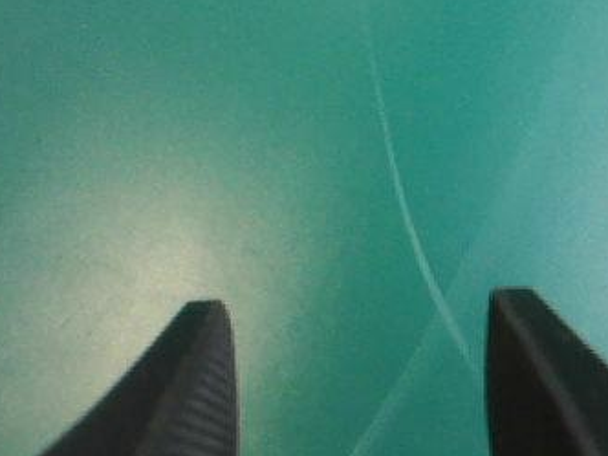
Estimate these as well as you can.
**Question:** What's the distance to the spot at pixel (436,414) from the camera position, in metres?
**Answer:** 0.256

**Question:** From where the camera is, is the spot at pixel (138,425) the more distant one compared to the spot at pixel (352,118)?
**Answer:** No

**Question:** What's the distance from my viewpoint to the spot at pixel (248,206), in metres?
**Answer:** 0.273

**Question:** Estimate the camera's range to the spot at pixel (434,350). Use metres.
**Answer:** 0.258

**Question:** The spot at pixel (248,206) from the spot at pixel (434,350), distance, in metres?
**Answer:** 0.069

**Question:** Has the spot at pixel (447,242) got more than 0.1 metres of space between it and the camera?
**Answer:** Yes

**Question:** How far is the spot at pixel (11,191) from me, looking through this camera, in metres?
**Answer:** 0.290

